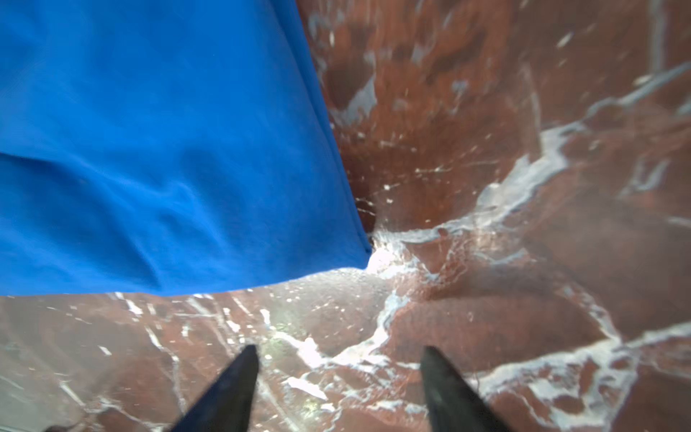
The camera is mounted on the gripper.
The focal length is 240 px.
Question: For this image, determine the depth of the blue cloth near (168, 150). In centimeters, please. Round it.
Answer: 9 centimetres

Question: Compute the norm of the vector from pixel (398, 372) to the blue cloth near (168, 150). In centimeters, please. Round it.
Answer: 15 centimetres

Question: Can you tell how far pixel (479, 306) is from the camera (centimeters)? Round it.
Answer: 11 centimetres

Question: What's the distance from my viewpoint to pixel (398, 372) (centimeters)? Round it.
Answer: 13 centimetres

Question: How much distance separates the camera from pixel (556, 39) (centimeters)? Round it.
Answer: 7 centimetres

